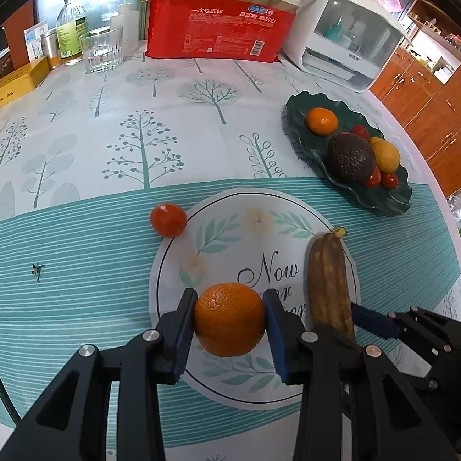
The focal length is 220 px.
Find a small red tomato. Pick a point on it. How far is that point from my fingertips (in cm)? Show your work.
Where the fingertips would meet: pixel (226, 297), depth ≈ 13.1 cm
Small red tomato: pixel (169, 220), depth ≈ 16.0 cm
Forward = object depth - fingertip depth = 16.0 - 13.1 = 2.9 cm
Right of the fingertips ≈ -4.3 cm
Down from the fingertips ≈ -5.0 cm
Straight-line distance = sqrt(forward^2 + right^2 + down^2) = sqrt(2.9^2 + (-4.3)^2 + (-5.0)^2) = 7.2 cm
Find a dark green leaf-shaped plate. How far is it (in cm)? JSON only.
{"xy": [391, 203], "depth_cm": 24.3}
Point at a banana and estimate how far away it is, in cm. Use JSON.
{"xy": [329, 280], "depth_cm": 15.6}
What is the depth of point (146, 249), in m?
0.17
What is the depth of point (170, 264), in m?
0.17
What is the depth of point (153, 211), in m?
0.16
